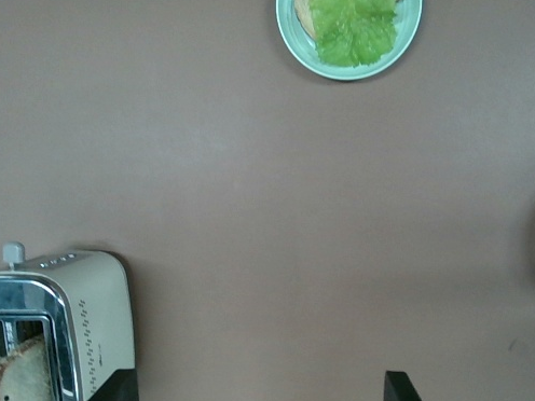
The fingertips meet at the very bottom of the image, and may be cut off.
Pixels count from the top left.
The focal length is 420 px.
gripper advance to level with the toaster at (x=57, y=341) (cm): 33.3
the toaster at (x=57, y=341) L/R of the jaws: left
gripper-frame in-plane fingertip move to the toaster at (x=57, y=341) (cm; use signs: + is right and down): (-26.9, 9.2)
